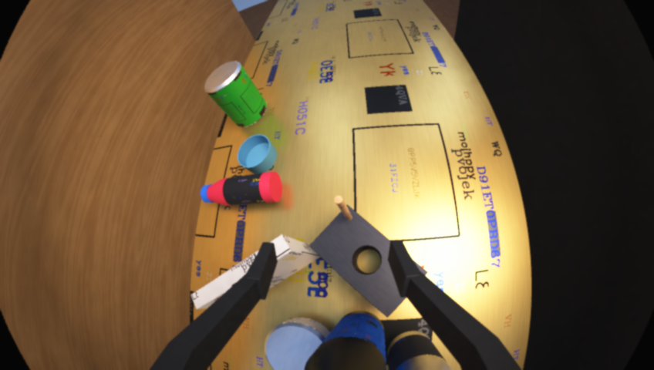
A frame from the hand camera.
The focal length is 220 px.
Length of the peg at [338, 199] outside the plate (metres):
0.062
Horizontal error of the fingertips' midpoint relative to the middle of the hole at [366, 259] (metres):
0.015
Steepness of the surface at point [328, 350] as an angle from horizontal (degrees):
66
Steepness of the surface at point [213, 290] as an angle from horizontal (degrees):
0
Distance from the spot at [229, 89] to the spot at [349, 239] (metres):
0.280
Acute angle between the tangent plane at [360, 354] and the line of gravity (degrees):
25
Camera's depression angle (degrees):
65
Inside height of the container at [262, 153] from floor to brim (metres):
0.023
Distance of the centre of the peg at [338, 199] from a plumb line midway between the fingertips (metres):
0.043
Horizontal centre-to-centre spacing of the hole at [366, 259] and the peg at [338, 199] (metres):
0.047
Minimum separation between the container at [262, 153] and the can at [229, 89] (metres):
0.052
